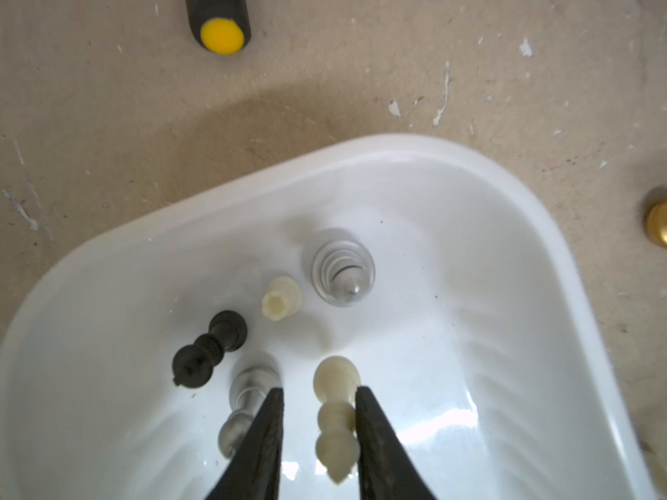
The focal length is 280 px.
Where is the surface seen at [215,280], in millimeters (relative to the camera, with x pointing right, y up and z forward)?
(-57, -14, 133)

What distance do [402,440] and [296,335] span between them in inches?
2.76

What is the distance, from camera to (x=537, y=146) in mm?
143

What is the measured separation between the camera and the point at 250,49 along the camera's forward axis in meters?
0.139

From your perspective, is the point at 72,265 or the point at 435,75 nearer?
the point at 72,265

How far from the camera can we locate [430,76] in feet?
0.464

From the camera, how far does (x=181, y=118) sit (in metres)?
0.138

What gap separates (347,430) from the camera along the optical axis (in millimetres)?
85

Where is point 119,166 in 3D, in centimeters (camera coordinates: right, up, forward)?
(-10.9, 4.0, 13.7)

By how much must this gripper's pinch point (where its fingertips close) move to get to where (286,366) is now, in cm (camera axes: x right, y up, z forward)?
(-1.9, -0.4, 4.1)

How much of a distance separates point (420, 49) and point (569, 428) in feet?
0.518

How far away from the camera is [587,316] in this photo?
0.076m

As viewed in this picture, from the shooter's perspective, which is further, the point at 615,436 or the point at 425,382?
the point at 425,382

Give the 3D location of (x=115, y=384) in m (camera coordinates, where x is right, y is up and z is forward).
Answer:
(-0.081, -0.047, 0.101)

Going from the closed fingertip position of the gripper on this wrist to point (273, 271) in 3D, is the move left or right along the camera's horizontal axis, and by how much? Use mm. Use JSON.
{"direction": "left", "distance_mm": 26}

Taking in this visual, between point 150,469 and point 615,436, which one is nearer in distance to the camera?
point 615,436

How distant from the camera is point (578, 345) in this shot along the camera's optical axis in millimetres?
78

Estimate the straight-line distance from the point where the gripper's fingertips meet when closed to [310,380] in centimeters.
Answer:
4.3

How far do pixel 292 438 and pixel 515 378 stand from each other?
102mm

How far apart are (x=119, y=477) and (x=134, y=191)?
0.372 feet

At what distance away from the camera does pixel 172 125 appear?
0.453 ft

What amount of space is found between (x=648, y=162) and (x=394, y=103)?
0.129 meters

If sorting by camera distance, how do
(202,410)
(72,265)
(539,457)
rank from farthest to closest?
(202,410), (539,457), (72,265)

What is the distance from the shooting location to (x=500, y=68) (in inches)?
5.61

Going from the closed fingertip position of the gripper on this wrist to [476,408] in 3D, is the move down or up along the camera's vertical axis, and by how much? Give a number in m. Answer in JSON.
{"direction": "down", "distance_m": 0.022}

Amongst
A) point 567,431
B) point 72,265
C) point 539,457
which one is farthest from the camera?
point 539,457

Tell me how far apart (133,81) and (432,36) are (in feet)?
0.502
